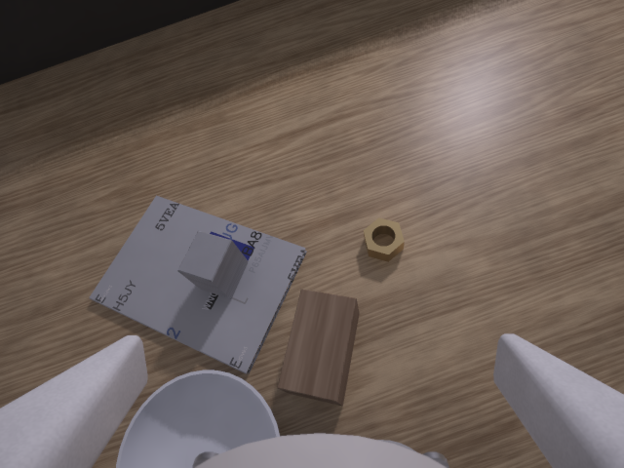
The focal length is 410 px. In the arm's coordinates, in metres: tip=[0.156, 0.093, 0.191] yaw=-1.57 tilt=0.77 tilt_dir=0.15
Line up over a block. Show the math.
Block: at (320, 347)
Spot straight below the gripper: (362, 410)
Error right in the picture ≈ -0.031 m
Error up in the picture ≈ 0.048 m
Picture right, in the arm's axes = (cos(yaw), sin(yaw)) = (cos(-1.57), sin(-1.57)) = (0.001, -1.000)
Picture up, in the arm's axes = (-sin(yaw), cos(yaw)) = (1.000, 0.001)
Move = error right · picture right + error up · picture up = -0.031 · (0.001, -1.000) + 0.048 · (1.000, 0.001) = (0.048, 0.031) m
Target = tip + move = (0.156, 0.093) + (0.048, 0.031) = (0.204, 0.124) m
Length of the move = √(0.048² + 0.031²) = 0.057 m
Already lined up (within 0.02 m)? 0.057 ≥ 0.02, so no
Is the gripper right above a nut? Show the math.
Nut: at (383, 229)
Spot straight below the gripper: (362, 410)
Error right in the picture ≈ 0.033 m
Error up in the picture ≈ 0.180 m
Picture right, in the arm's axes = (cos(yaw), sin(yaw)) = (cos(-1.57), sin(-1.57)) = (0.001, -1.000)
Picture up, in the arm's axes = (-sin(yaw), cos(yaw)) = (1.000, 0.001)
Move = error right · picture right + error up · picture up = 0.033 · (0.001, -1.000) + 0.180 · (1.000, 0.001) = (0.180, -0.033) m
Target = tip + move = (0.156, 0.093) + (0.180, -0.033) = (0.336, 0.060) m
Length of the move = √(0.180² + (-0.033)²) = 0.183 m
Lined up (within 0.02 m)? 0.183 ≥ 0.02, so no
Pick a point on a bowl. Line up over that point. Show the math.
Bowl: at (195, 421)
Spot straight below the gripper: (362, 410)
Error right in the picture ≈ -0.160 m
Error up in the picture ≈ -0.009 m
Picture right, in the arm's axes = (cos(yaw), sin(yaw)) = (cos(-1.57), sin(-1.57)) = (0.001, -1.000)
Picture up, in the arm's axes = (-sin(yaw), cos(yaw)) = (1.000, 0.001)
Move = error right · picture right + error up · picture up = -0.160 · (0.001, -1.000) + (-0.009) · (1.000, 0.001) = (-0.009, 0.160) m
Target = tip + move = (0.156, 0.093) + (-0.009, 0.160) = (0.147, 0.253) m
Length of the move = √((-0.009)² + 0.160²) = 0.160 m
Already lined up (within 0.02 m)? 0.160 ≥ 0.02, so no
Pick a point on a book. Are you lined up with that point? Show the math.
Book: at (188, 307)
Spot straight below the gripper: (362, 410)
Error right in the picture ≈ -0.180 m
Error up in the picture ≈ 0.103 m
Picture right, in the arm's axes = (cos(yaw), sin(yaw)) = (cos(-1.57), sin(-1.57)) = (0.001, -1.000)
Picture up, in the arm's axes = (-sin(yaw), cos(yaw)) = (1.000, 0.001)
Move = error right · picture right + error up · picture up = -0.180 · (0.001, -1.000) + 0.103 · (1.000, 0.001) = (0.103, 0.180) m
Target = tip + move = (0.156, 0.093) + (0.103, 0.180) = (0.259, 0.273) m
Length of the move = √(0.103² + 0.180²) = 0.207 m
Lined up (within 0.02 m)? 0.207 ≥ 0.02, so no
